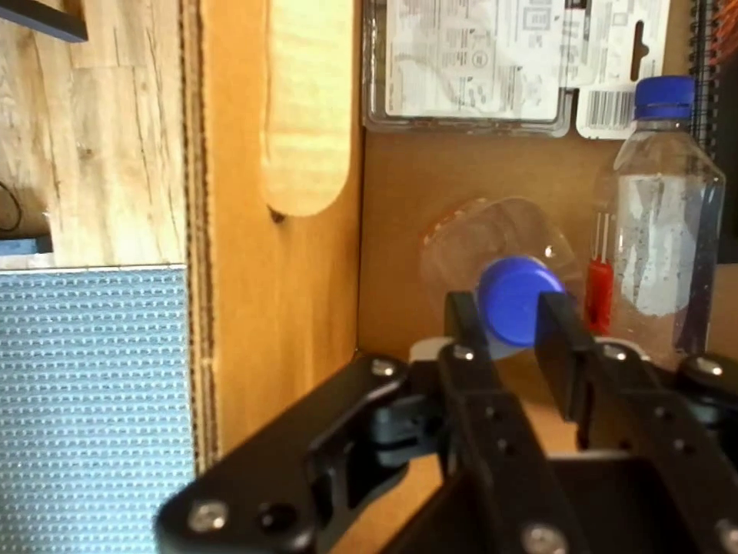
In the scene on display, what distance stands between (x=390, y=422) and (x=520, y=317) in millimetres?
70

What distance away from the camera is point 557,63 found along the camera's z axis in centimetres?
32.2

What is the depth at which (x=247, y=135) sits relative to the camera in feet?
0.481

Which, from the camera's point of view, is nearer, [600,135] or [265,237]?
[265,237]

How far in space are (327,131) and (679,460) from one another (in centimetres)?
13.2

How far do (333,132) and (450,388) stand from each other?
0.097 metres

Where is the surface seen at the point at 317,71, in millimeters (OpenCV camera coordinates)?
(-15, -62, 171)

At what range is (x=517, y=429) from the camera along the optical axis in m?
0.093

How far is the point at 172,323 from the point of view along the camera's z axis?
1.320 meters

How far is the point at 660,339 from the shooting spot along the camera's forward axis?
12.35 inches

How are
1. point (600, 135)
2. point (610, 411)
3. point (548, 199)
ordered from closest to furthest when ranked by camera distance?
point (610, 411) → point (600, 135) → point (548, 199)

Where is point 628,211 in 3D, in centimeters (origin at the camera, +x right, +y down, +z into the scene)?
(14.1, -3.5, 29.7)

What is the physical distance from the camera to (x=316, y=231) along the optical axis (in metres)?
0.236

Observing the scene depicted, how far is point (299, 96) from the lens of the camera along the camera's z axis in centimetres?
16.8

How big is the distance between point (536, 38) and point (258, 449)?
0.302 m

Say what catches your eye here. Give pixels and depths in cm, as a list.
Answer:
- handle cutout (310, 108): 17.1 cm

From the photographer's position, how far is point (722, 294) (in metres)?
0.351
